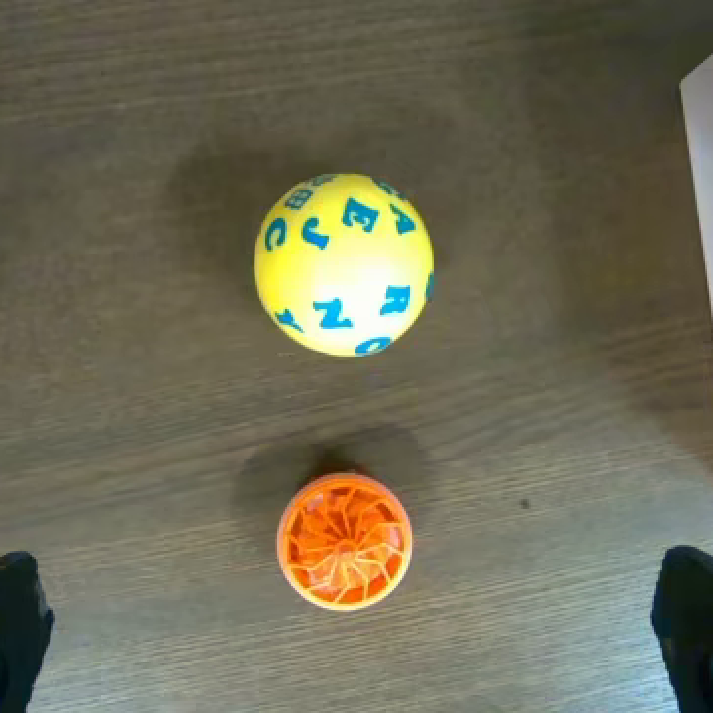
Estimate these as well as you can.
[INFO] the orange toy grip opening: 2.0 inches
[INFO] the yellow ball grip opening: 2.5 inches
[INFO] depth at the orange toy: 9.4 inches
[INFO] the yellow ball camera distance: 8.3 inches
